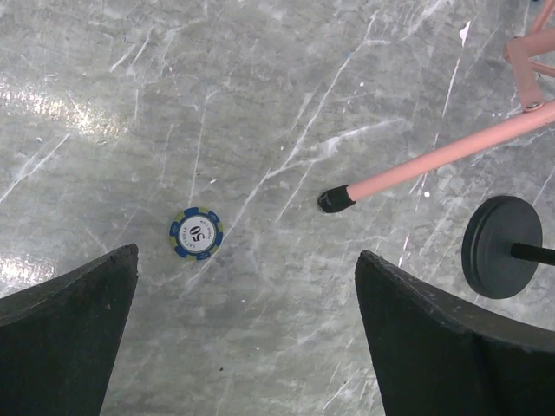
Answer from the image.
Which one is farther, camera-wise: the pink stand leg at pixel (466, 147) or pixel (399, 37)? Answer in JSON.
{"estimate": "pixel (399, 37)"}

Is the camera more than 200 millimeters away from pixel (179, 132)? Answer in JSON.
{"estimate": true}

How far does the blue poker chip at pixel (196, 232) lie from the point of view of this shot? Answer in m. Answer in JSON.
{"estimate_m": 0.275}

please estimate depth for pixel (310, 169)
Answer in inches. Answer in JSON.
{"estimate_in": 12.3}

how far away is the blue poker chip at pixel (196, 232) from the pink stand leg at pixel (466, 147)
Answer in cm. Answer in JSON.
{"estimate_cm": 19.7}

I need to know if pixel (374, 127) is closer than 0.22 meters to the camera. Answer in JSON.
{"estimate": false}

